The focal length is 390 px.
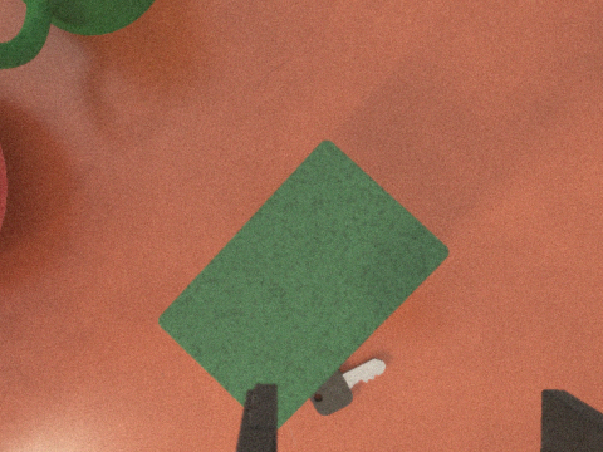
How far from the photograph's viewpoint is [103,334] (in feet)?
0.617

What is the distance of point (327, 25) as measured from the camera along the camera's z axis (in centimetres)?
18.8

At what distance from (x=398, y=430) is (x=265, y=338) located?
0.288 feet

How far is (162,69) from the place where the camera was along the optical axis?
0.187 m

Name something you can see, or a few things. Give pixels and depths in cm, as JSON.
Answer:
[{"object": "key", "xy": [342, 386], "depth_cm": 18.7}, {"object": "sponge", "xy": [303, 281], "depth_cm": 15.4}]

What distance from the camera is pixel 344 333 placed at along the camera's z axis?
0.155 meters

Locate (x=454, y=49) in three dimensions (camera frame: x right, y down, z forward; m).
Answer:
(0.070, -0.082, 0.189)

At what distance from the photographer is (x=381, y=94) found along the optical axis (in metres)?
0.189

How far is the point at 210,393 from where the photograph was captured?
0.622 ft

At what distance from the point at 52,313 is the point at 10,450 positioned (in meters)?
0.075

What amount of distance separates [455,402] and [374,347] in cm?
4.5

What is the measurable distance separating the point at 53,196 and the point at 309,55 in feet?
0.476

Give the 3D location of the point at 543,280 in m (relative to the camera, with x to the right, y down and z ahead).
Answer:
(0.110, 0.025, 0.191)

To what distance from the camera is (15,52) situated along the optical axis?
0.487 ft

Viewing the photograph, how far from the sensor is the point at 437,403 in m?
0.191
